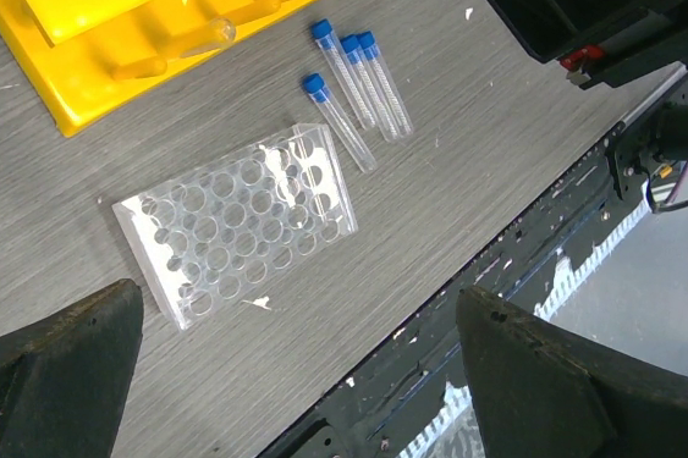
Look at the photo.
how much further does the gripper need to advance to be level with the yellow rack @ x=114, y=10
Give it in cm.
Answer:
10.8cm
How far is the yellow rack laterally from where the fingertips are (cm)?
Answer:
Left: 7.0cm
